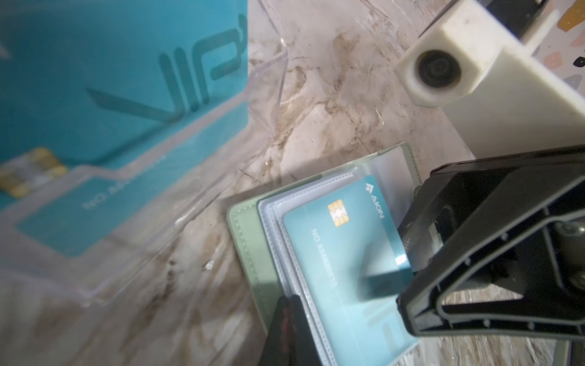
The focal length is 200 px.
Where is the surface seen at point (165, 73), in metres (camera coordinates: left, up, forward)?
(0.038, 0.035, 0.064)

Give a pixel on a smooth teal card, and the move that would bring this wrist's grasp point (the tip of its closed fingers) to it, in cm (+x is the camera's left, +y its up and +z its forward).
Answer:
[329,269], offset (-2.0, 1.6, 0.4)

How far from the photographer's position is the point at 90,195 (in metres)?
0.061

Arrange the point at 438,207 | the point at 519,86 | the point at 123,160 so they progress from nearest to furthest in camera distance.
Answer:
the point at 123,160, the point at 519,86, the point at 438,207

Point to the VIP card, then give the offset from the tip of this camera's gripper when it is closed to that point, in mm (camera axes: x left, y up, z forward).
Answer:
[126,79], offset (43, 80, -38)

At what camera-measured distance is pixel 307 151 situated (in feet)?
0.452

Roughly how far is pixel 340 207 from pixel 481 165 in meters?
0.085

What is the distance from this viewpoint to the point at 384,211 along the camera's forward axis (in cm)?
10.9

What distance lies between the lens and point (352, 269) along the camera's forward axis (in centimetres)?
10.1

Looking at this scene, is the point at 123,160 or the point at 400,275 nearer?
the point at 123,160

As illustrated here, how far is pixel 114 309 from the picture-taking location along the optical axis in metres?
0.072

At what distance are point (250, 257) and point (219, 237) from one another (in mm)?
17

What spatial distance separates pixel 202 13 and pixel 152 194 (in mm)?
62

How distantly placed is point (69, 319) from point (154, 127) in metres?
0.064

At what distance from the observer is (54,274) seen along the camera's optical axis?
67 millimetres

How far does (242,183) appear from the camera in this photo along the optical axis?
0.357 feet

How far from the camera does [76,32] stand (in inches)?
1.76

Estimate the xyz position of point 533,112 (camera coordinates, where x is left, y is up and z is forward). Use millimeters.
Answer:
(-110, 34, 93)

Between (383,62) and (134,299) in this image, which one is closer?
(134,299)
